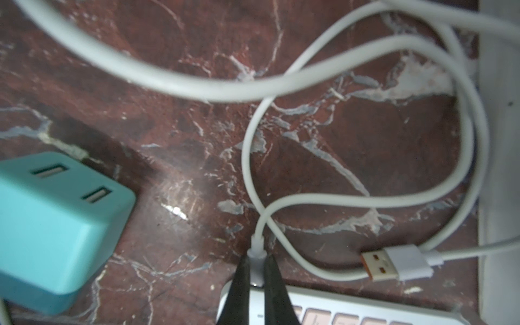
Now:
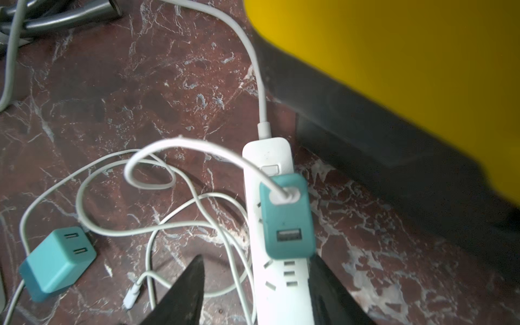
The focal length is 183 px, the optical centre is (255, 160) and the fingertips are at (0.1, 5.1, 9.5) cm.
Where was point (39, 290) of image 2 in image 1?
[48, 294]
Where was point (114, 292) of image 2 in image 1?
[202, 239]
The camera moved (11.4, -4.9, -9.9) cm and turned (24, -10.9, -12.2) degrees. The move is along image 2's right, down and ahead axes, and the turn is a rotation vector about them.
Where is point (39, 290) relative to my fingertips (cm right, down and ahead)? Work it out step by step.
Same point in image 1: (48, 294)
Lens distortion: small
With the camera's turn undone = (48, 294) rotated by (-24, 10.9, 12.2) degrees = (19, 346)
Shift in y = 346 - 290 = 56 px
Pixels from centre = 346 - 160 = 186 px
Depth = (focal length × move down - pixels from centre × move ahead) / shift = (183 × (-4.9) - 186 × (-9.9)) / 56 = (-896.7 - (-1841.4)) / 56 = 944.7 / 56 = 16.9 cm
Right of the camera ≈ -20.0 cm
Down from the camera ≈ 11.3 cm
Offset = (right, down, depth) - fingertips = (-20.0, 11.3, 16.9) - (0.1, 5.1, 9.5) = (-20.1, 6.2, 7.4) cm
If I closed now, would that point be between the fingertips? no
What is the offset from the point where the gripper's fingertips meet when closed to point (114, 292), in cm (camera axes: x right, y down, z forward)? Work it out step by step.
Same point in image 1: (202, 239)
Lens distortion: small
With the camera's turn undone = (202, 239) rotated by (-24, 10.9, 12.2) degrees = (199, 334)
Shift in x = 199 - 114 = 85 px
Pixels from centre = 199 - 255 = -56 px
Depth = (focal length × move right - pixels from centre × move ahead) / shift = (183 × 11.4 - (-56) × (-9.9)) / 85 = (2086.2 - 554.4) / 85 = 1531.8 / 85 = 18.0 cm
Right of the camera ≈ -13.9 cm
Down from the camera ≈ 12.2 cm
Offset = (right, down, depth) - fingertips = (-13.9, 12.2, 18.0) - (0.1, 5.1, 9.5) = (-14.0, 7.1, 8.5) cm
If I closed now, would that point be between the fingertips? no
